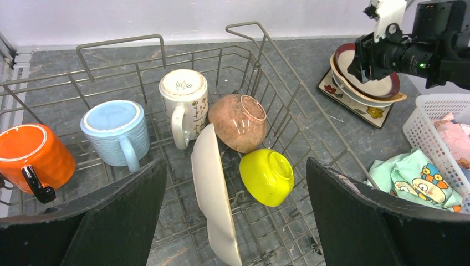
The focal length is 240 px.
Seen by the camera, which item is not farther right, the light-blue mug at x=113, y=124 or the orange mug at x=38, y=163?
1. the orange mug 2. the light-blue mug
1

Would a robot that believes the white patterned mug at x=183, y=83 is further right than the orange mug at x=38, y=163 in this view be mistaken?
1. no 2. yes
1

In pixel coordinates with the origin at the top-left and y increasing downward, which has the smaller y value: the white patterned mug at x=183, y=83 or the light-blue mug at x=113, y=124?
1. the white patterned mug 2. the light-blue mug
1

